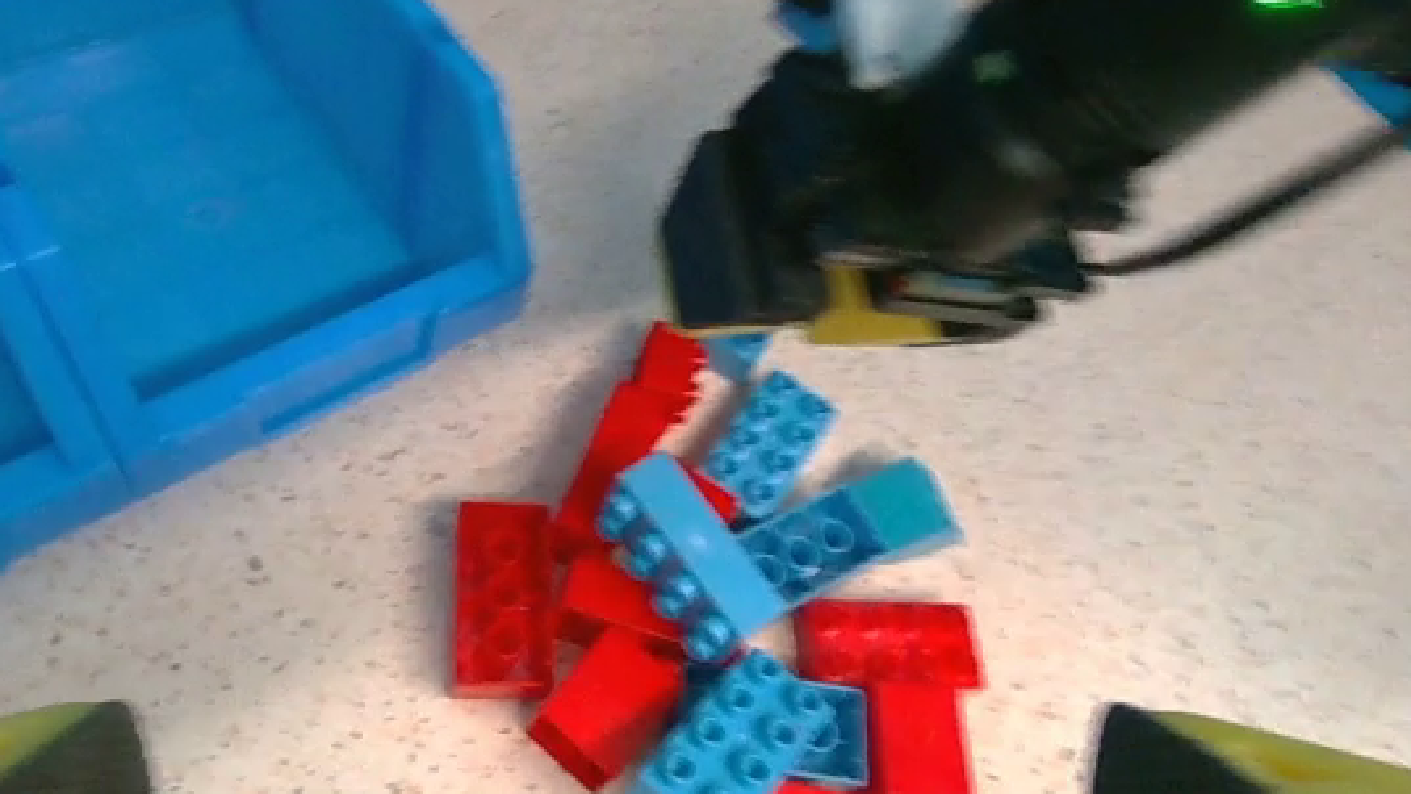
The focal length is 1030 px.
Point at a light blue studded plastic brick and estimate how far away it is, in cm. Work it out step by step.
Location: (723, 761)
Opposite edges: (684, 724), (773, 793)
Apparent size = √((773 − 684)² + (793 − 724)²) = 113 px
True size ≈ 3.2 cm
Depth = focal length × true size / apparent size = 1030 × 3.2 / 113 = 29.2 cm
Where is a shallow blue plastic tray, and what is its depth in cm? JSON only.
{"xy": [140, 164], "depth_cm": 42.1}
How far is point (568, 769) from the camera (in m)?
0.333
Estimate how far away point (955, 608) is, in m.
0.376
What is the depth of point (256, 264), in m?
0.408
